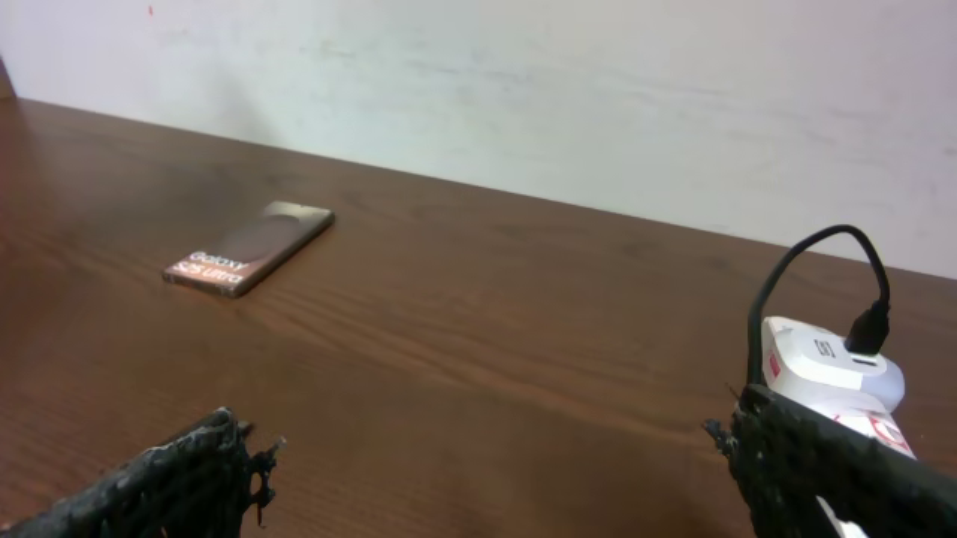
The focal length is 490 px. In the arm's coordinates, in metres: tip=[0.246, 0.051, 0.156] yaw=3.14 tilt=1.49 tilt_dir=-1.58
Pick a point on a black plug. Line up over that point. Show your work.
Black plug: pixel (872, 323)
Where the gripper would land: below the image
Gap right in the image ≈ 0.248 m
Gap up in the image ≈ 0.173 m
Image right, in the arm's axes = (cos(yaw), sin(yaw)) = (cos(3.14), sin(3.14)) = (-1.000, 0.002)
Image up, in the arm's axes = (-sin(yaw), cos(yaw)) = (-0.002, -1.000)
Move = gap right × image right + gap up × image up = 0.248 × (-1.000, 0.002) + 0.173 × (-0.002, -1.000) = (-0.248, -0.173) m
Target = tip + move = (0.246, 0.051) + (-0.248, -0.173) = (-0.002, -0.122) m
Length of the move = √((-0.248)² + (-0.173)²) = 0.302 m
Lined up before moving (within 0.02 m)? 0.302 ≥ 0.02, so no
